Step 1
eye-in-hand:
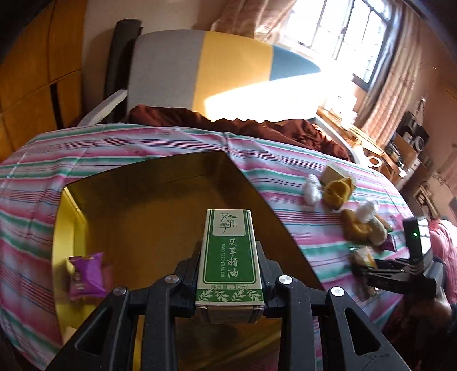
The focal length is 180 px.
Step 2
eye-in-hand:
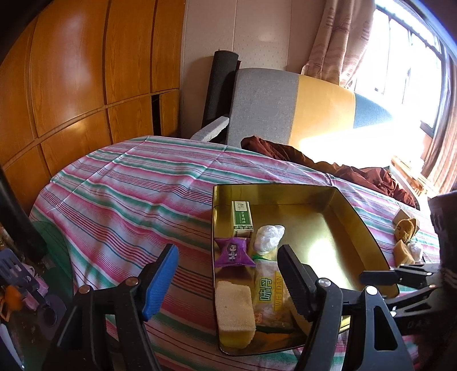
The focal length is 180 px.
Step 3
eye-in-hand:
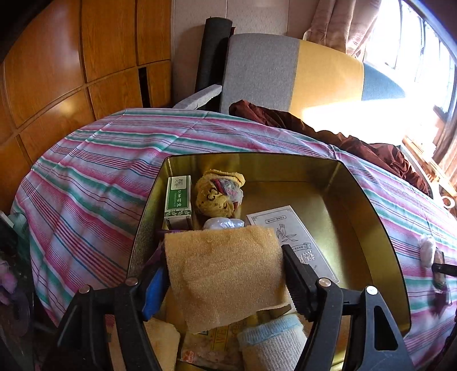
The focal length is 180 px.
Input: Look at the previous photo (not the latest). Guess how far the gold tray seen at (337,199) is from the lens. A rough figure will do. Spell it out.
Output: Thirty-four centimetres.
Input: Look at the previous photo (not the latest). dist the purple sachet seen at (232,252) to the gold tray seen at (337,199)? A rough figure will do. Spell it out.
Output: Twenty-seven centimetres.
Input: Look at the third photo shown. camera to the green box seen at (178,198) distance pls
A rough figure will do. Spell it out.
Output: Twenty centimetres.
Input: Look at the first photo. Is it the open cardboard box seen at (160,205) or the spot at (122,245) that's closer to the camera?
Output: The spot at (122,245).
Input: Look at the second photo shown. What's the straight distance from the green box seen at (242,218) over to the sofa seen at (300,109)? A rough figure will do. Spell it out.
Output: Ninety centimetres.
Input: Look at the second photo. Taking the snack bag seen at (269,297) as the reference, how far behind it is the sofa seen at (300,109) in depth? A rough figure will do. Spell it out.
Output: Sixty-eight centimetres.
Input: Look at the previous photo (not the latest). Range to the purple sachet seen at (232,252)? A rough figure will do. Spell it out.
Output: Twenty-three centimetres.
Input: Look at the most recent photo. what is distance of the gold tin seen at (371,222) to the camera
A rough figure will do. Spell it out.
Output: Seventeen centimetres.
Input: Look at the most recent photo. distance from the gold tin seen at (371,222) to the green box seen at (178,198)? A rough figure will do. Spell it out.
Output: Twenty-six centimetres.
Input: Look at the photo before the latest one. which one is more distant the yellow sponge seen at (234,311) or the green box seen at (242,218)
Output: The green box.
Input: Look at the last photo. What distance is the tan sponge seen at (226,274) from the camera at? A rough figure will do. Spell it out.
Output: Eight centimetres.
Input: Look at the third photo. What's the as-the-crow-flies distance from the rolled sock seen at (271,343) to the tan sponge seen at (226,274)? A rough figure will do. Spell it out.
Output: Seven centimetres.
